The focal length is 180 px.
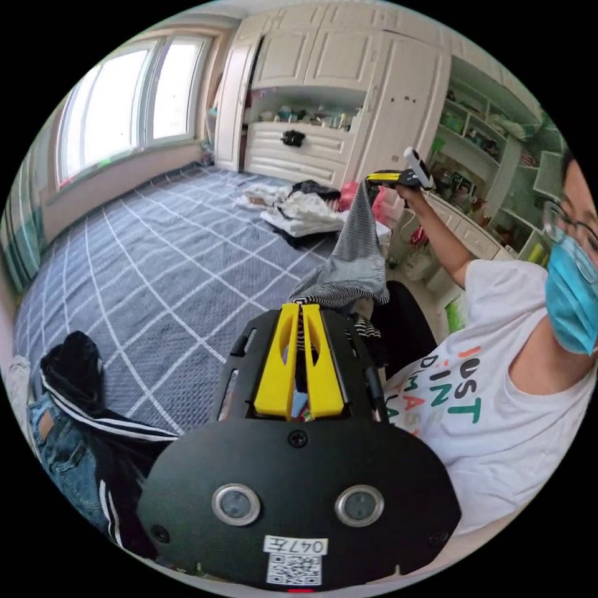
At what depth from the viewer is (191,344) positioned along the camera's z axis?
12.48 inches

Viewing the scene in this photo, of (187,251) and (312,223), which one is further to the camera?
(312,223)

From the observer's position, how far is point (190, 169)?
1125 mm

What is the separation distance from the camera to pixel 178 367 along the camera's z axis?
0.278m

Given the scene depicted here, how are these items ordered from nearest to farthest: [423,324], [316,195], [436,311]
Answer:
[423,324], [316,195], [436,311]

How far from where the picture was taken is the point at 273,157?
0.994 meters

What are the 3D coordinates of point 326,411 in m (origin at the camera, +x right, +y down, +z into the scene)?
(0.010, 0.042, 0.061)

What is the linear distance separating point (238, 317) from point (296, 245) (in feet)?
1.227

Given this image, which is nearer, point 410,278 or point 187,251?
point 187,251

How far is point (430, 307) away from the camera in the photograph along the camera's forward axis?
52.04 inches

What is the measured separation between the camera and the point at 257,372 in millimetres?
74

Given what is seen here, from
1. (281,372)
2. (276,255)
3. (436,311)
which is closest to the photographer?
(281,372)

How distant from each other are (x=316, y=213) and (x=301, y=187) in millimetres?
325

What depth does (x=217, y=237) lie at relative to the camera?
1.928 feet

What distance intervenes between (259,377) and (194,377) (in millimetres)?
292

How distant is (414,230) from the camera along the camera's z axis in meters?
0.993

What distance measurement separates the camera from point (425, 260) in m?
1.282

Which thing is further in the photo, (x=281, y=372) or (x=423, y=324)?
(x=423, y=324)

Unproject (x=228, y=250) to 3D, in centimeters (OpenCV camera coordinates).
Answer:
(-24.5, -18.2, 55.1)

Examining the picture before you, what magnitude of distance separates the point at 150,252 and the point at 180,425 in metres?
0.565

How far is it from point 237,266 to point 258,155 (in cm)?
113.3

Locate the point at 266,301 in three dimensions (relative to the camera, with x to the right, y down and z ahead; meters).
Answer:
(-0.087, -0.005, 0.440)

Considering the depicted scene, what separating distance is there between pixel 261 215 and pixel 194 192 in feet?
2.139
